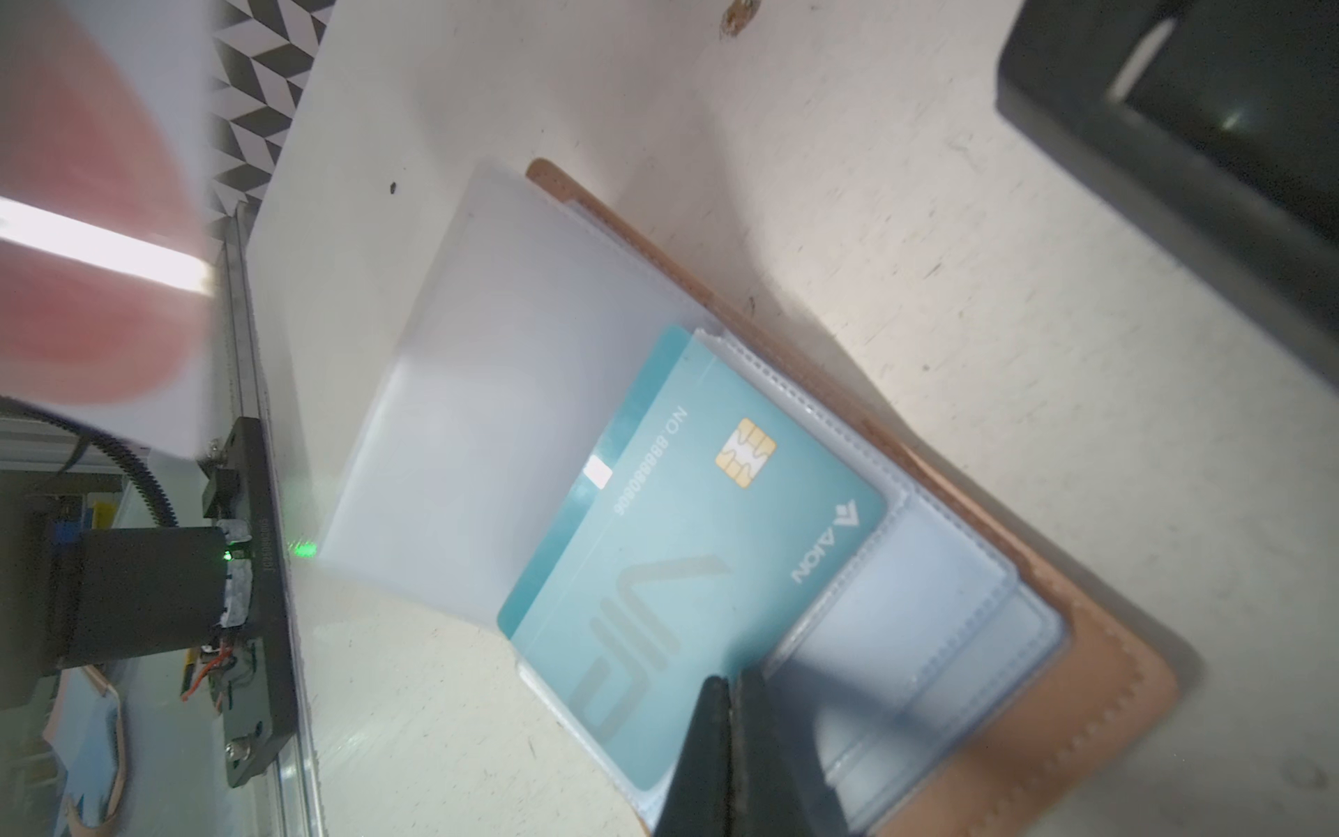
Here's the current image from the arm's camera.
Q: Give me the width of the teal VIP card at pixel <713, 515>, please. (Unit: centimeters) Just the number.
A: 4.8
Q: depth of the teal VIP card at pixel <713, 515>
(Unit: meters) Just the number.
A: 0.087
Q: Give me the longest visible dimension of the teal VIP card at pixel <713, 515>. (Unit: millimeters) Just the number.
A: 72
